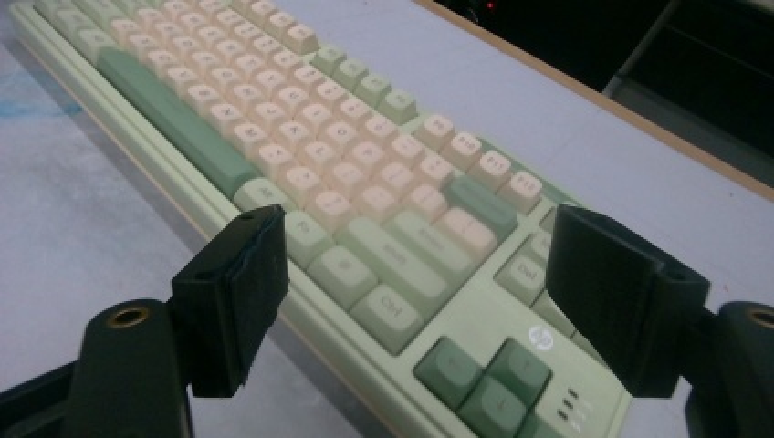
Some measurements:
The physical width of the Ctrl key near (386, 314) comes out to 2.2 centimeters.
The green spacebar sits 17.8 centimeters from the camera.
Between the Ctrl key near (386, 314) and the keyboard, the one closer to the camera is the Ctrl key.
